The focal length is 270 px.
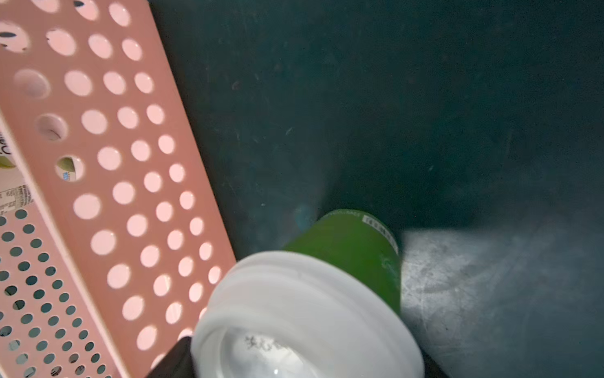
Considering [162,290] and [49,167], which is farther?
[162,290]

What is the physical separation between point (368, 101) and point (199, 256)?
112 mm

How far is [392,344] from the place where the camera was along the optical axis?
6.7cm

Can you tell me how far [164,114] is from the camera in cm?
13.8

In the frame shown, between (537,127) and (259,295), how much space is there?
10.5 centimetres

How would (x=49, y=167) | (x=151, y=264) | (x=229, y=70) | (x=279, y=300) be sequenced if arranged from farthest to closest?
(x=229, y=70)
(x=151, y=264)
(x=49, y=167)
(x=279, y=300)

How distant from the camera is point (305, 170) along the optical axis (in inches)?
5.49

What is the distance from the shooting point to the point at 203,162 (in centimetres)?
16.6

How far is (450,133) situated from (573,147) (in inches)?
1.42

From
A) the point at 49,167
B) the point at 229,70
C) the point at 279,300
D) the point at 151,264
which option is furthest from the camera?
the point at 229,70

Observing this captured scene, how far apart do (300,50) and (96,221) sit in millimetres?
107

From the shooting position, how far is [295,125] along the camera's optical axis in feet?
0.442

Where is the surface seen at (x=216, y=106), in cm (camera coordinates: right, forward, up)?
(-4.7, 15.1, 4.2)

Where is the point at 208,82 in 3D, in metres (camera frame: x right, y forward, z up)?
(-0.051, 0.149, 0.054)

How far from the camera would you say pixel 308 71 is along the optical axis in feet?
0.410

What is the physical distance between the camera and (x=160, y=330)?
120 mm

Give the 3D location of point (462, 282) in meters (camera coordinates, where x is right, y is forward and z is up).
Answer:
(0.070, 0.122, -0.038)

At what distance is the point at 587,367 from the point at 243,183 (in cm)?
16.8

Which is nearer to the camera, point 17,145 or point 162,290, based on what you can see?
point 17,145

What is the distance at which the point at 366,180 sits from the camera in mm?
127

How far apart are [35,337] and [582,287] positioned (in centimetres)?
40.1

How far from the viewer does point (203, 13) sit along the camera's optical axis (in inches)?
5.48

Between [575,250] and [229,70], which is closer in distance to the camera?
[575,250]
